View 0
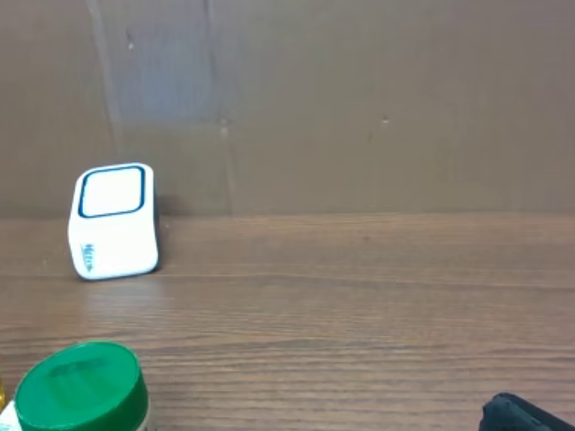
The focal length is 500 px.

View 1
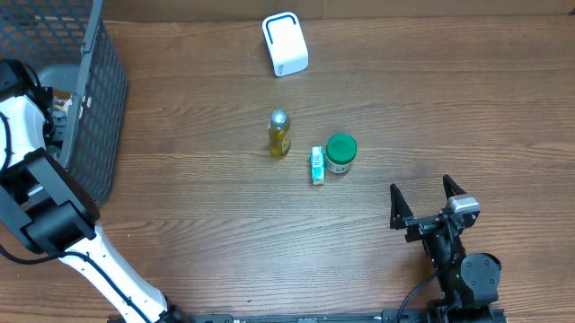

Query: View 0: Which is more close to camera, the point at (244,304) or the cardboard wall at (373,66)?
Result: The point at (244,304)
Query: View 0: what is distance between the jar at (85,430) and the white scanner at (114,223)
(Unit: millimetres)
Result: Roughly 305 mm
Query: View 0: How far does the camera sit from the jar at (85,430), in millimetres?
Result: Roughly 226 mm
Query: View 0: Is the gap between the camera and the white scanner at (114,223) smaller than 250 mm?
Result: No
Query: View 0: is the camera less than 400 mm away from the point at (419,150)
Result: No
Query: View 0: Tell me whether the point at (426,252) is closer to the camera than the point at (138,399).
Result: No
